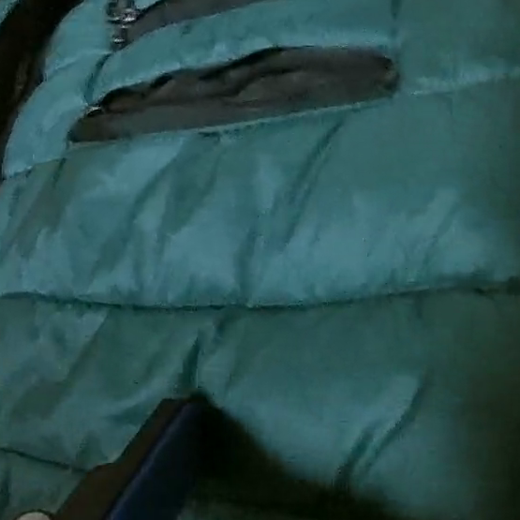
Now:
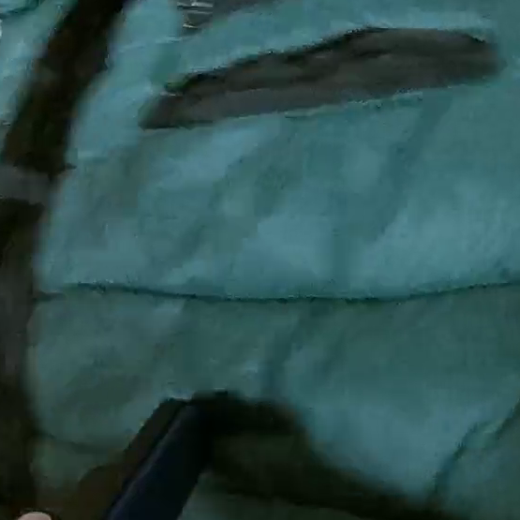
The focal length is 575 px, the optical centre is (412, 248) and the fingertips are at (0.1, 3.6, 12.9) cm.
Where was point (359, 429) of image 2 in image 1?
[268, 430]
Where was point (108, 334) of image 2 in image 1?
[37, 343]
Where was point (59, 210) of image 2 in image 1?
out of view
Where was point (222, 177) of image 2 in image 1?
[141, 190]
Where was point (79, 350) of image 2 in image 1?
[11, 358]
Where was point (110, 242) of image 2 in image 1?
[39, 252]
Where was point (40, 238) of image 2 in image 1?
out of view
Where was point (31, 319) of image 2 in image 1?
out of view
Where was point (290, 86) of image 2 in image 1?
[207, 102]
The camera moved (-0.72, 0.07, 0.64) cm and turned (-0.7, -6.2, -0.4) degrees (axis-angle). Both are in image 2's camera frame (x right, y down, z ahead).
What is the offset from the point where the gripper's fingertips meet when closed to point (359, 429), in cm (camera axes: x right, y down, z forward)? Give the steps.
Match in image 1: (268, 430)
Lens distortion: too large to triangulate
Depth: about 9.9 cm
Right of the camera = (x - centre x) * depth / focal length = (359 - 412) * 9.9 / 575 = -0.9 cm
Down from the camera = (y - centre y) * depth / focal length = (429 - 248) * 9.9 / 575 = 3.1 cm
From the fingertips = (right, down, depth) - fingertips = (-0.9, 3.1, 9.9) - (0.1, 3.6, 12.9) = (-1.0, -0.5, -3.0) cm
Between the fingers? maybe
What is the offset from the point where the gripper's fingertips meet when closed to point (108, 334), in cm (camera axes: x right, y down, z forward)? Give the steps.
Match in image 1: (37, 343)
Lens distortion: too large to triangulate
Depth: about 13.9 cm
Right of the camera: about -8.3 cm
Down from the camera: about 2.3 cm
From the fingertips = (right, down, depth) - fingertips = (-8.3, 2.3, 13.9) - (0.1, 3.6, 12.9) = (-8.4, -1.3, 1.0) cm
Between the fingers? no
